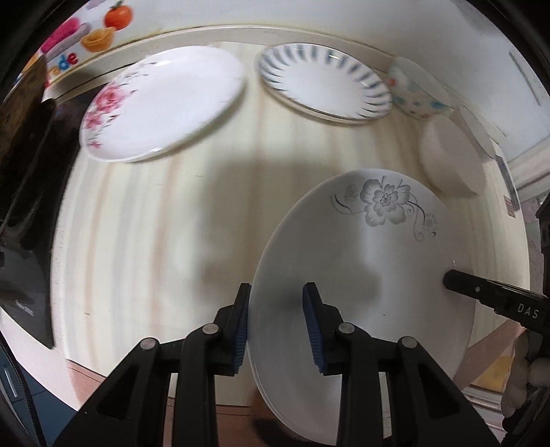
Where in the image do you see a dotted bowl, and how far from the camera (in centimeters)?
(416, 93), 19.7 centimeters

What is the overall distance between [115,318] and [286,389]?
0.17 meters

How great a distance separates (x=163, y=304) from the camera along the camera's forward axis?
0.16 m

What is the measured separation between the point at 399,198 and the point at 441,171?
11.0 cm

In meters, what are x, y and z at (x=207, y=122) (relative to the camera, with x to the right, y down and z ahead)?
(-0.073, -0.119, 0.193)

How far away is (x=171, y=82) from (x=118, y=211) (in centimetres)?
19.4

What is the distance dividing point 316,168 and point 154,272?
0.603ft

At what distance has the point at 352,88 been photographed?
0.25 metres

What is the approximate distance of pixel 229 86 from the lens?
204 mm

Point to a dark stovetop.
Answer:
(23, 192)

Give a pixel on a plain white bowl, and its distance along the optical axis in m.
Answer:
[450, 162], 0.167 m

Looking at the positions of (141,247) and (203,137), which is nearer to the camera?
(141,247)

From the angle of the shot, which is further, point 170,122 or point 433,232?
point 170,122

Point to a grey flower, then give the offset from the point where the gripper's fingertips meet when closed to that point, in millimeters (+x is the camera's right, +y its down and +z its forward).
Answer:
(385, 199), offset (87, -62, 20)

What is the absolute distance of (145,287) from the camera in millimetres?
157

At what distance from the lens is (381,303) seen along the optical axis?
151 mm

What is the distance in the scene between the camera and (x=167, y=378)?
0.197 ft

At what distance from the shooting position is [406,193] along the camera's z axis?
0.15 metres

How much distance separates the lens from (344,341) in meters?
0.07

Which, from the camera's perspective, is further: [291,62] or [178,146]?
[291,62]

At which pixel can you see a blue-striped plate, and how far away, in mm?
[323,86], 240 mm

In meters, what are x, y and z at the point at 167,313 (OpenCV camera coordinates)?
(-0.093, 0.068, 0.154)

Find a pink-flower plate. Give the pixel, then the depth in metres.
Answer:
[162,106], 0.206 metres
